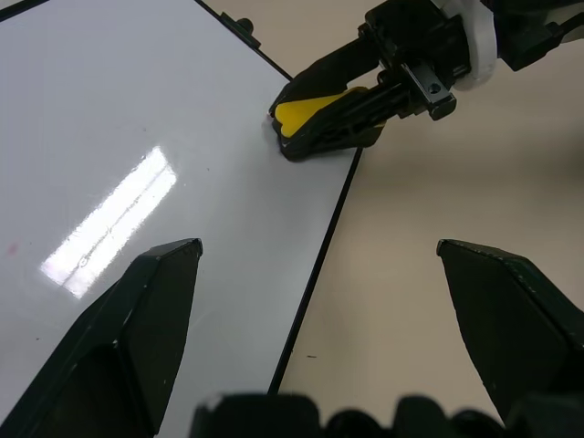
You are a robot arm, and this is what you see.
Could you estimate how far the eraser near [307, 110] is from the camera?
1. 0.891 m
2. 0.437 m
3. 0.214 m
3
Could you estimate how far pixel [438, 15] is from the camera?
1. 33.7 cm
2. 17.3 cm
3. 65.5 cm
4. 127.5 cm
2
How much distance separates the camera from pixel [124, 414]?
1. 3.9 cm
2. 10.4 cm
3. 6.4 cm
3
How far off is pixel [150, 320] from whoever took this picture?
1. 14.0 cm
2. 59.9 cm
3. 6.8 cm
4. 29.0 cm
3
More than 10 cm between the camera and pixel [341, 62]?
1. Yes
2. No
1
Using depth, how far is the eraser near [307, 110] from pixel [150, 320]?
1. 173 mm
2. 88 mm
1
